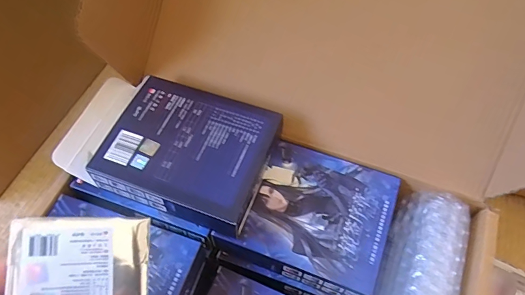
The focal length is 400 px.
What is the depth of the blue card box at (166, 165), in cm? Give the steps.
Edge pixels: (75, 122), (260, 187)
Actual span ≈ 15.7 cm
Apparent span = √((260 − 75)² + (187 − 122)²) = 196 px
Distance from the camera = focal length × actual span / apparent span = 400 × 15.7 / 196 = 32.0 cm
